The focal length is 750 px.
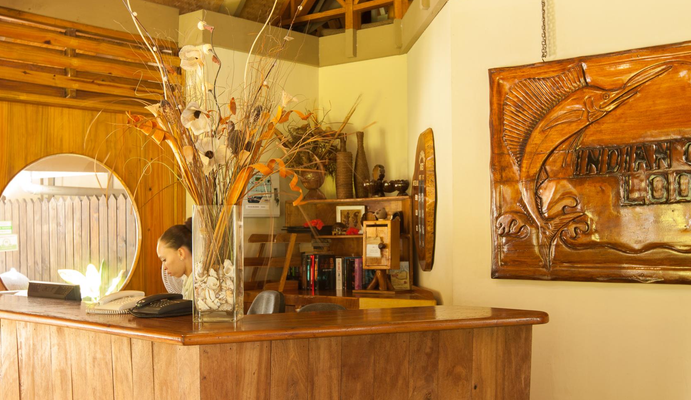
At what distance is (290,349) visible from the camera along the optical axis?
239cm

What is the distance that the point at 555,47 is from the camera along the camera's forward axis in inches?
160

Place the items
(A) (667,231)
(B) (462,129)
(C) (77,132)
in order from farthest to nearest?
(C) (77,132) → (B) (462,129) → (A) (667,231)

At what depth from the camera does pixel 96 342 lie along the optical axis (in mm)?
2689

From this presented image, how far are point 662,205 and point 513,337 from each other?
138 centimetres

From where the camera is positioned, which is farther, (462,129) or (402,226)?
(402,226)

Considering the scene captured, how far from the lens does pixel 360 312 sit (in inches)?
114

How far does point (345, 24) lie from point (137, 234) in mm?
2466

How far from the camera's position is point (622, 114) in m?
3.79

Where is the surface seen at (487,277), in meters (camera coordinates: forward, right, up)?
(4.26, 0.81, -0.44)

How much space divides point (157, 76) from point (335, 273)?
1987 millimetres

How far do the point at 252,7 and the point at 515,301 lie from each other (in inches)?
144

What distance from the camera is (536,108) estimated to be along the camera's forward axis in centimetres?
406

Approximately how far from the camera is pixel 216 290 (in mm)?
2583

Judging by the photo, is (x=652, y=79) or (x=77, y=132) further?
(x=77, y=132)

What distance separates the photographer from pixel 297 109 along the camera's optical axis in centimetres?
628

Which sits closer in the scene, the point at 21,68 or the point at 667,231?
the point at 667,231

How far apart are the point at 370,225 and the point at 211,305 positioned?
2720 mm

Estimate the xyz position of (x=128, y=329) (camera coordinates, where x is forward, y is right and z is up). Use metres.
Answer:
(2.44, -0.70, -0.42)

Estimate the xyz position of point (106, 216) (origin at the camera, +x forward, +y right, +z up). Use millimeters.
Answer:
(5467, -1720, -119)

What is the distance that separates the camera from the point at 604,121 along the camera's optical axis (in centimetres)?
384

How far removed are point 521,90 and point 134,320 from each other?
2.47 metres

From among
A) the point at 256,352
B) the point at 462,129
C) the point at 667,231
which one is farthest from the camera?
the point at 462,129
